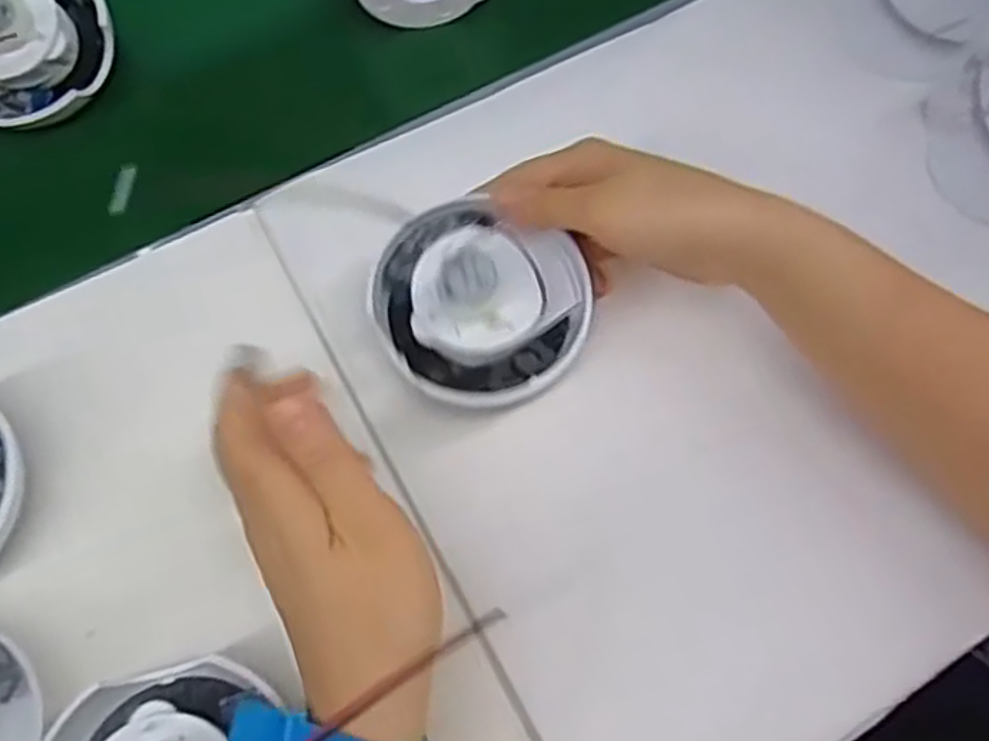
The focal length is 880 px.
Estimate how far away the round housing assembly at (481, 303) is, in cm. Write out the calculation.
Endpoints: (368, 303), (594, 303)
Physical span: about 11.1 cm
Span in pixels = 594 - 368 = 226 px
Distance from the camera = focal length * physical span / span in pixels = 880 * 11.1 / 226 = 43.2 cm
